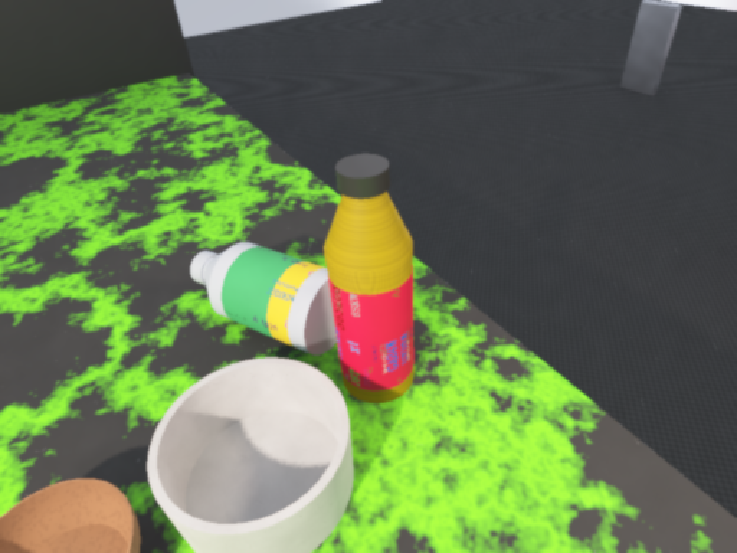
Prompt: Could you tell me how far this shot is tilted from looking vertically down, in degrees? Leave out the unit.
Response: 52

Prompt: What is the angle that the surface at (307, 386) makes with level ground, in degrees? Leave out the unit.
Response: 89

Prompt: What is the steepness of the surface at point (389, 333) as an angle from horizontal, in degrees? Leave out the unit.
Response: 90

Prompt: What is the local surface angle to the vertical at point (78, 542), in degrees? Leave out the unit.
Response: 90

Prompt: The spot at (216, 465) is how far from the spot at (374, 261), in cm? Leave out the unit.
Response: 17.7

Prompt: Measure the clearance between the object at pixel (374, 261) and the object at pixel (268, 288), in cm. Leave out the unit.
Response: 2.1

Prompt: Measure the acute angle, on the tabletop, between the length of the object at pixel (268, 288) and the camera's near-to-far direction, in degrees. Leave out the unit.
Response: 56

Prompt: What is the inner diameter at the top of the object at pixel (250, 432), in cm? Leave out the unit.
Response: 10.7

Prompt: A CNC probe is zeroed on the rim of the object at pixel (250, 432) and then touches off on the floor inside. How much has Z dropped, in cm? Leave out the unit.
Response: 5.0

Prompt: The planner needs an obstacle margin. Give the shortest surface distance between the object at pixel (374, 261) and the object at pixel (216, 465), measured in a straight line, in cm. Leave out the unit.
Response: 2.6

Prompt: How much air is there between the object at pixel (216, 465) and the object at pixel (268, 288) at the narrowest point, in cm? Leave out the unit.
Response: 3.4

